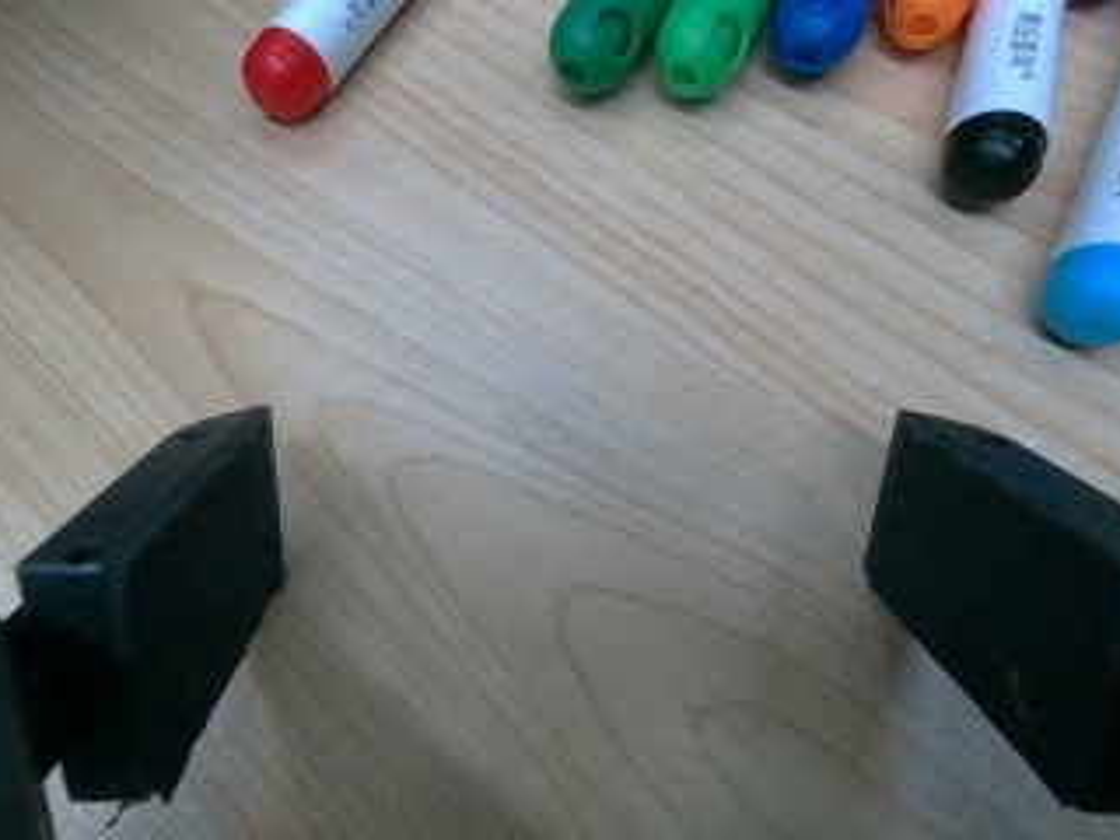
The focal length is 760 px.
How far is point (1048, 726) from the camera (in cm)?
6.5
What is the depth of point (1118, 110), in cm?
12.7
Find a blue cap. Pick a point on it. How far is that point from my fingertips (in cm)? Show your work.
Where the fingertips would meet: pixel (559, 463), depth ≈ 11.2 cm
Blue cap: pixel (1104, 292), depth ≈ 10.8 cm
Forward = object depth - fingertip depth = 10.8 - 11.2 = -0.4 cm
Right of the fingertips ≈ 7.7 cm
Down from the fingertips ≈ -2.5 cm
Total distance = sqrt(forward^2 + right^2 + down^2) = sqrt((-0.4)^2 + 7.7^2 + (-2.5)^2) = 8.1 cm
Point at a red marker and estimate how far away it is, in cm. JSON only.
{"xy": [302, 57], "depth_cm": 13.2}
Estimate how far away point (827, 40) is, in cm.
13.5
